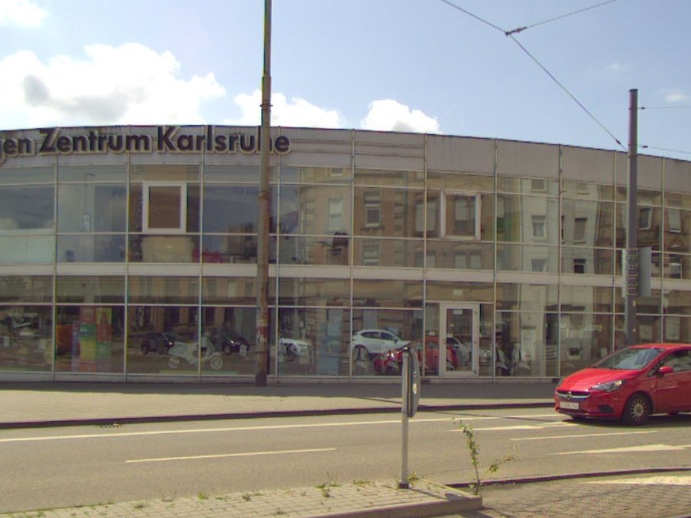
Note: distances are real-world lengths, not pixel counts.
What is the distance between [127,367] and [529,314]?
42.1 ft

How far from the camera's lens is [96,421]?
42.6 feet

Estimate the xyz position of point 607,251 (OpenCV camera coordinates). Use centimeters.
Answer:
(832, -19, 2388)

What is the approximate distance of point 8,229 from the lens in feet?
70.8

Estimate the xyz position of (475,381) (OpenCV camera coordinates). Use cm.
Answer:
(364, 331, 2057)

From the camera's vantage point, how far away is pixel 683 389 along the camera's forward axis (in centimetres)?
1398

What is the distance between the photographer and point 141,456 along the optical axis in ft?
28.8

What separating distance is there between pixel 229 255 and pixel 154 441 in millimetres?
13792

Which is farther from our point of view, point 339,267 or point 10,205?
point 10,205

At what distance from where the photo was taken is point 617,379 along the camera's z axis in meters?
13.8

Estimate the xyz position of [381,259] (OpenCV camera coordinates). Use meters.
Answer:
(1.03, 0.04, 21.73)

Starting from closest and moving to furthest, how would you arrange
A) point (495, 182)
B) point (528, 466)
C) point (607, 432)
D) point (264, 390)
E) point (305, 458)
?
point (528, 466)
point (305, 458)
point (607, 432)
point (264, 390)
point (495, 182)

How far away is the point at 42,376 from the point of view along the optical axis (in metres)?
20.6

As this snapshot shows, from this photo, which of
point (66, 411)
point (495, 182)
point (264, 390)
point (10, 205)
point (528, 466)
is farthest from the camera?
point (10, 205)

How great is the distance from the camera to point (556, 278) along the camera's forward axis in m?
23.1

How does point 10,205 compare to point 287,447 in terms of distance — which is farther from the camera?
point 10,205

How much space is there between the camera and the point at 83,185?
22541mm

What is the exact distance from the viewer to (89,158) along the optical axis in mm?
21398

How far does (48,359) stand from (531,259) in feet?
49.5

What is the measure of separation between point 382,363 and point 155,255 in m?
7.50

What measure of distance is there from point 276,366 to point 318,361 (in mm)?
1304

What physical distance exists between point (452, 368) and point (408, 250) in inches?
142

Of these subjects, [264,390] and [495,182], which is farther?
[495,182]
